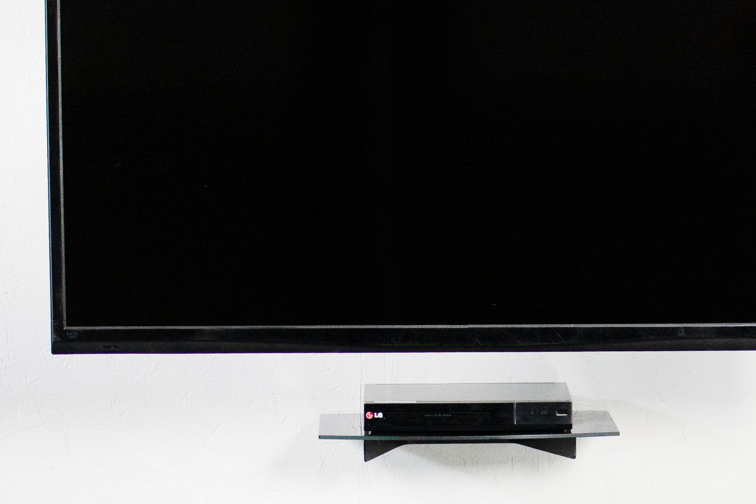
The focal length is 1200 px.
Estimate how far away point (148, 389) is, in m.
1.709
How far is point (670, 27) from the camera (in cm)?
151.1
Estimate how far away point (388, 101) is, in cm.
152.5
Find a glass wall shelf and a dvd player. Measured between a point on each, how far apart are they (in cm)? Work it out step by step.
Glass wall shelf: at (532, 442), depth: about 165.1 cm
Dvd player: at (465, 409), depth: about 153.0 cm
Gap across the image: about 10.5 cm
Depth gap = 165.1 - 153.0 = 12.1 cm
Distance = sqrt(gap across the image^2 + depth gap^2) = sqrt(10.5^2 + 12.1^2) = 16.0 cm
